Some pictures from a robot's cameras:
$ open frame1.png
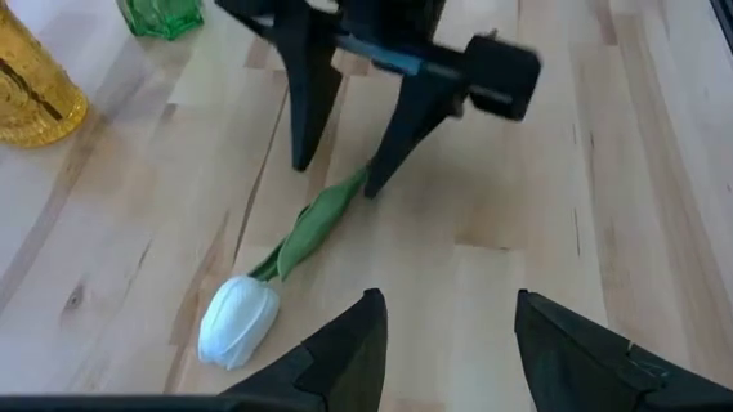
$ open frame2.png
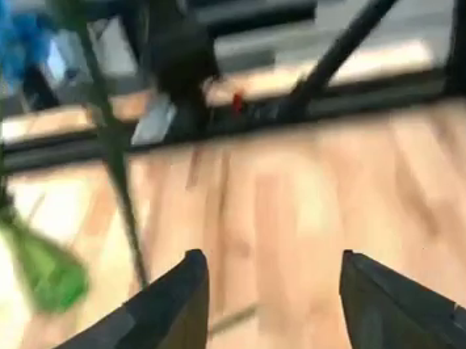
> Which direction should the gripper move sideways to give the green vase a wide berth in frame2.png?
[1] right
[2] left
1
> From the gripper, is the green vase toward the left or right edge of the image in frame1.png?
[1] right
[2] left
2
